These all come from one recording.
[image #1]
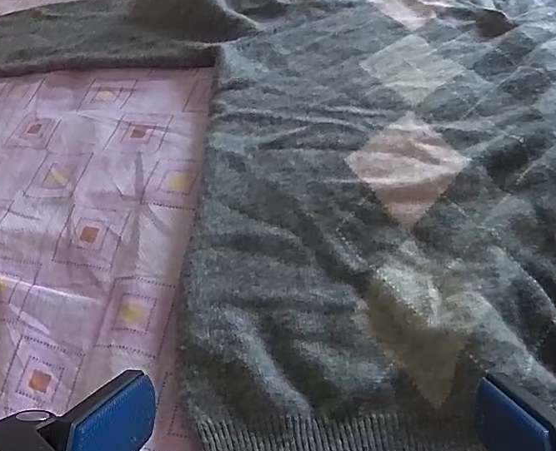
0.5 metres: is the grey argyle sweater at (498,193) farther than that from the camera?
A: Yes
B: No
B: No
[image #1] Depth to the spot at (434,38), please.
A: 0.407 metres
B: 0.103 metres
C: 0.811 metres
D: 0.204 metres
A: 0.407 metres
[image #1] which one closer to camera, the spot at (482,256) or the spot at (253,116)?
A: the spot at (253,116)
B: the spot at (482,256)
B: the spot at (482,256)
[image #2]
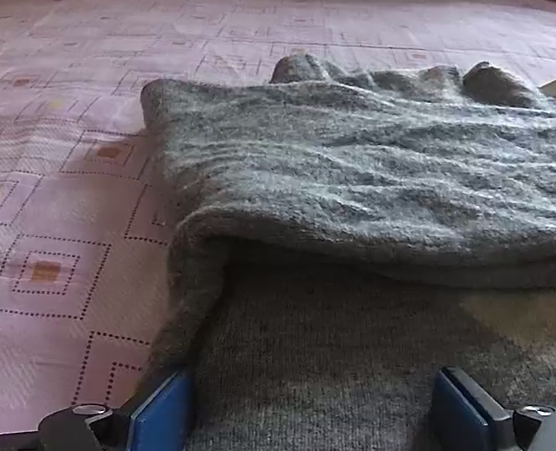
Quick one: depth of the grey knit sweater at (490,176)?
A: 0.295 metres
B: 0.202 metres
B: 0.202 metres
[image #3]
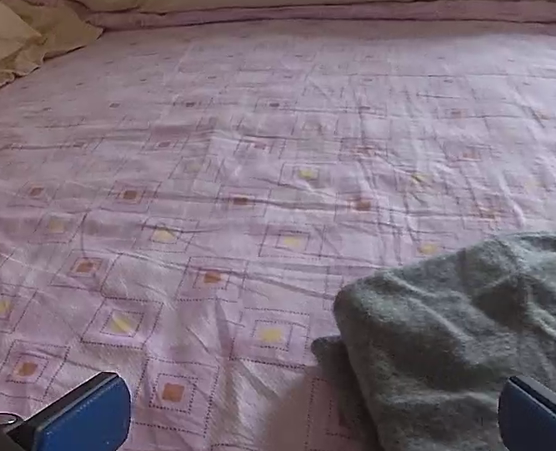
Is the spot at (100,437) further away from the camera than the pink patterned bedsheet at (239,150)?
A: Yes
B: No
B: No
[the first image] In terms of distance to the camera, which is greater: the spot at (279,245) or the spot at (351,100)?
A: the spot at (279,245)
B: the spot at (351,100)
B: the spot at (351,100)
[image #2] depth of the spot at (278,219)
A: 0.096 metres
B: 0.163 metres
B: 0.163 metres
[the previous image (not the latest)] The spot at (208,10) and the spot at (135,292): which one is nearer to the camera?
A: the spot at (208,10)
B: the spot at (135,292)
B: the spot at (135,292)
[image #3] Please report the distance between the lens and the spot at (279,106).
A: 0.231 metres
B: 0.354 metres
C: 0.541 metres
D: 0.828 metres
C: 0.541 metres
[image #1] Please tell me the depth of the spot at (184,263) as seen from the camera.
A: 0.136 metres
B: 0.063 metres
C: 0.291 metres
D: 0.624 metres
C: 0.291 metres
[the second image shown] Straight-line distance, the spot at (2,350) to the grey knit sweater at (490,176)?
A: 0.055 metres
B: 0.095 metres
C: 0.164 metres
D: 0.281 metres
C: 0.164 metres
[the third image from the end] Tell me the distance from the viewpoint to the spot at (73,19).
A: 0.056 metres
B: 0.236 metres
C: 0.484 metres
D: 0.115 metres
C: 0.484 metres
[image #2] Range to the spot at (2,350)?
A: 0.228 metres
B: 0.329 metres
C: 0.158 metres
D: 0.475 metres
C: 0.158 metres
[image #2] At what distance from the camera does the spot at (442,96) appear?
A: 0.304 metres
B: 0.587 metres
A: 0.304 metres
